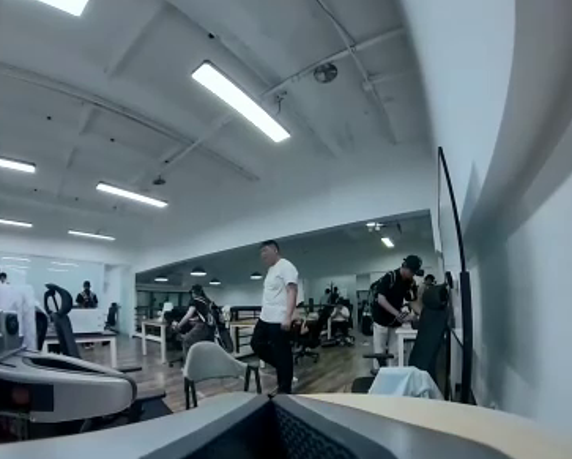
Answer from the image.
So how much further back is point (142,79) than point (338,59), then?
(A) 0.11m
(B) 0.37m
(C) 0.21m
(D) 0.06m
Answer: (B)
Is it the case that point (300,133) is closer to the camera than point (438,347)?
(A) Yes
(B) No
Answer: (B)
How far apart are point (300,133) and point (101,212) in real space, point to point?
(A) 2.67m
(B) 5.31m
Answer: (B)
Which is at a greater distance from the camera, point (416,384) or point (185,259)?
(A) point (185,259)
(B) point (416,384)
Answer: (A)
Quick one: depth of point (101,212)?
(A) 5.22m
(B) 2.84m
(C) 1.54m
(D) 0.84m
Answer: (A)
